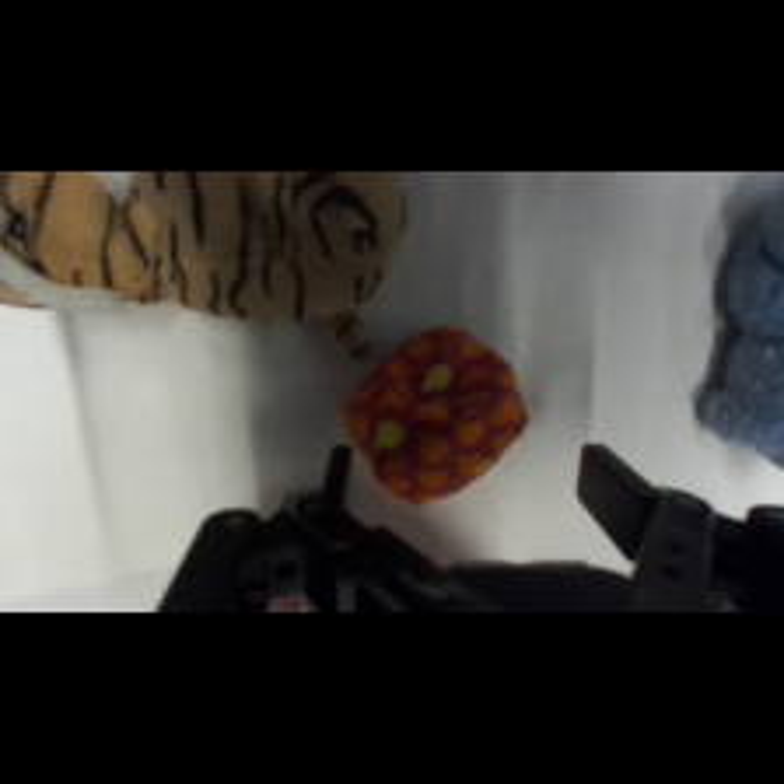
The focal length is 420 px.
To bring the striped tiger toy to the red ball, is the motion to the right or to the left in the image?
(A) left
(B) right
(B)
The striped tiger toy won't move. To reach it, does the red ball go up or down in the image?
(A) up
(B) down
(A)
From what you can see, is the red ball too wide to fit between fingers opened to 12 cm?
(A) No
(B) Yes
(A)
